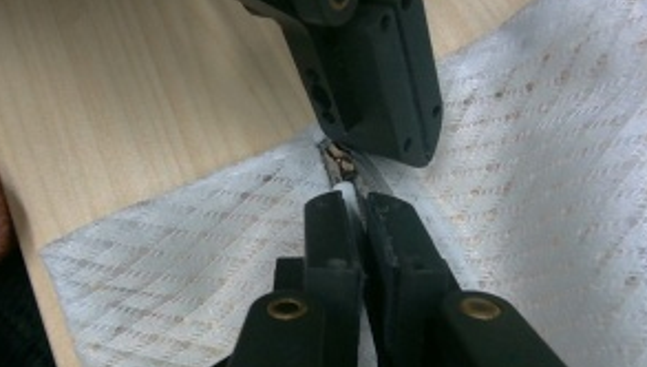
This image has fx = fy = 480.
Q: What's the camera depth reading for the spot at <25, 213>, in cm?
A: 13.0
Q: I need to know: is the spot at <422, 12> over 5 cm from the camera?
A: yes
Q: Is it the spot at <142, 36> or the spot at <414, 315> that's closer to the camera?
A: spot at <414, 315>
Q: Looking at this photo, what's the depth of the spot at <36, 32>, in cm?
A: 14.7
Q: Measure the straight-line distance from the spot at <314, 315> to the spot at <25, 213>. Measure in cm.
A: 10.8
